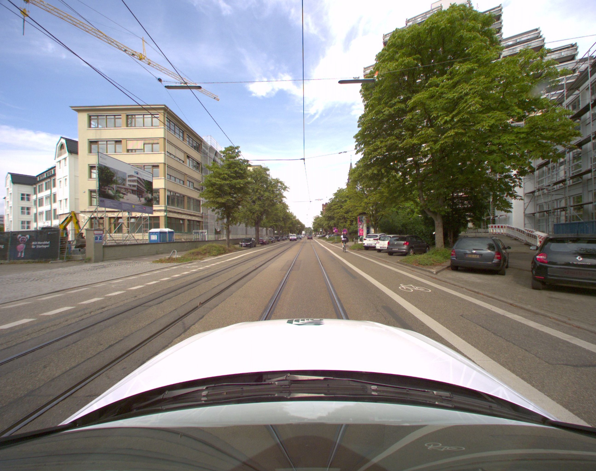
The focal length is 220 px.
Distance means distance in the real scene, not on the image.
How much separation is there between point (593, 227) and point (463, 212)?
20.4 feet

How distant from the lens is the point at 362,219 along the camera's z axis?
2897 cm

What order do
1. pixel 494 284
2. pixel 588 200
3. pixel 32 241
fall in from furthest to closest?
pixel 588 200
pixel 32 241
pixel 494 284

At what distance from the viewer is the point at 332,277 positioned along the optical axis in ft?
25.6

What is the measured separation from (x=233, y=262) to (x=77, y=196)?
4926cm

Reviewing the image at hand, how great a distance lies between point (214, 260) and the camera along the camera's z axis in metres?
15.5

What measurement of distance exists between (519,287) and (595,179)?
16.0 m

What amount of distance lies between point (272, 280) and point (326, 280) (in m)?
1.83

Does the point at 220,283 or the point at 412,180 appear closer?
the point at 220,283

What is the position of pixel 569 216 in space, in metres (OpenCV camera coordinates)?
(20.58, -1.34, 17.19)

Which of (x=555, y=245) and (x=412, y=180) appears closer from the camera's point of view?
(x=555, y=245)

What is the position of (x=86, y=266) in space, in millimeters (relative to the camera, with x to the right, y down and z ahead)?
(-11305, 1694, 11680)

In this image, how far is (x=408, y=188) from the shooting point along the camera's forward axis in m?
17.6

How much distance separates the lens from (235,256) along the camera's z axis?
17479 mm

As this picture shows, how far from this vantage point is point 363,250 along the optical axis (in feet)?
70.3

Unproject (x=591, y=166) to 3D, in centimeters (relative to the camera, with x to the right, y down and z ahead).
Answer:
(1948, -453, 1504)

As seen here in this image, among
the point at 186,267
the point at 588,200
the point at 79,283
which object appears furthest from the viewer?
the point at 588,200

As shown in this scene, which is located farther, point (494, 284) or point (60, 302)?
point (494, 284)

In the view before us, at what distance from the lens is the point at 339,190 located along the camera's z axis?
148 feet

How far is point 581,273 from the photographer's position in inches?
212

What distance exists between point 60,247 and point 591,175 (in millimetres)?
34360

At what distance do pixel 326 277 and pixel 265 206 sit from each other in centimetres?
2919

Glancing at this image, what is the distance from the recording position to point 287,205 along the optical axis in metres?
66.6
